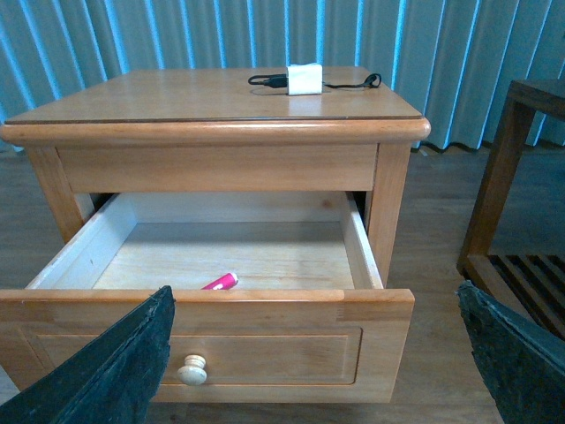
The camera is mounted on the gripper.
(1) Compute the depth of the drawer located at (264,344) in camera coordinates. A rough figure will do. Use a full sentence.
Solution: In camera coordinates, the drawer located at (264,344) has a depth of 298 mm.
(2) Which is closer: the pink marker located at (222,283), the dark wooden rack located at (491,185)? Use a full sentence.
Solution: Of the pink marker located at (222,283) and the dark wooden rack located at (491,185), nearest the camera position is the pink marker.
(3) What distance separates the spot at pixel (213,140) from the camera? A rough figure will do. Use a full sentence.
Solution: From the viewpoint of this photo, the spot at pixel (213,140) is 381 mm away.
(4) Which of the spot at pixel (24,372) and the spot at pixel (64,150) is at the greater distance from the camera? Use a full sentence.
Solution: Given the spot at pixel (24,372) and the spot at pixel (64,150), the farther one from the lens is the spot at pixel (64,150).
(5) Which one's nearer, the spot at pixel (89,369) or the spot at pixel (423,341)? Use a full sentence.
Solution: From the camera's viewpoint, the closer of the spot at pixel (89,369) and the spot at pixel (423,341) is the spot at pixel (89,369).
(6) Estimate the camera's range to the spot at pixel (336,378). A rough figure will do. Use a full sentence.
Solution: The camera is separated from the spot at pixel (336,378) by 322 mm.
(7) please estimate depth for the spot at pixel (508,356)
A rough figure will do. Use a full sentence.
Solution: The z-distance from the camera to the spot at pixel (508,356) is 81 mm.
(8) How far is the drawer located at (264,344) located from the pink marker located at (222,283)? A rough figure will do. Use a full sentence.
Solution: The distance separating the drawer located at (264,344) and the pink marker located at (222,283) is roughly 138 mm.
